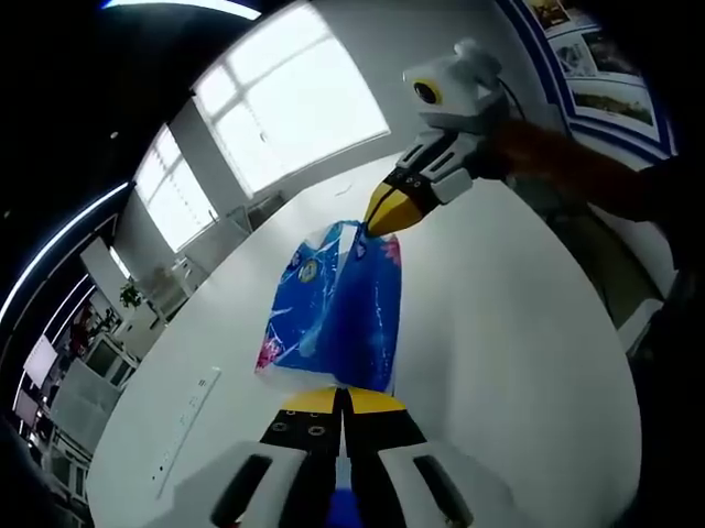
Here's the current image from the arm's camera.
[request] How much distance lies between the white table at pixel [507, 330] and the blue tissue pack at pixel [336, 303], point to point? A rough figure will do. Tell me briefly.
[reply] It's about 0.18 meters.
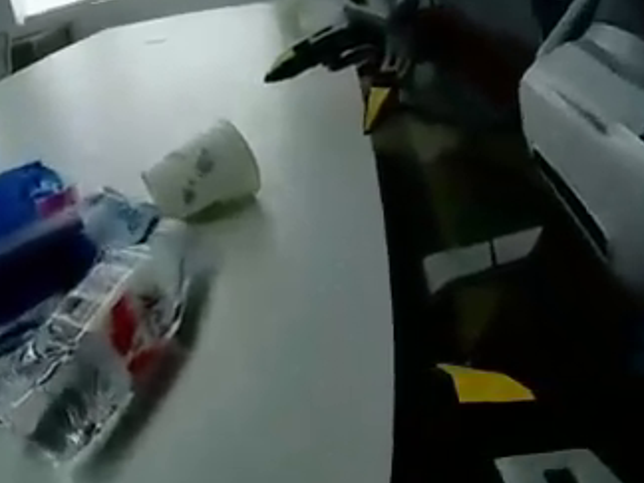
[request] How much distance lies between the paper cup at pixel [205, 169] and the white table at pixel [263, 330], point to point? A rough figure will do. Tell me briefly.
[reply] It's about 0.14 meters.
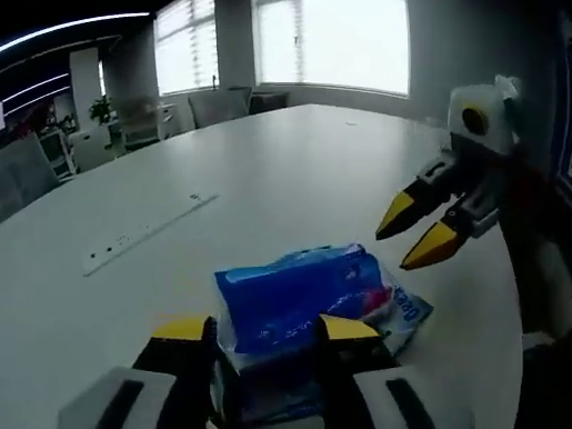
[request] How much distance lies between the tabletop at pixel [286, 177] and the surface at [390, 158], point to point? A rough figure will do. Tell me briefly.
[reply] It's about 0.35 meters.
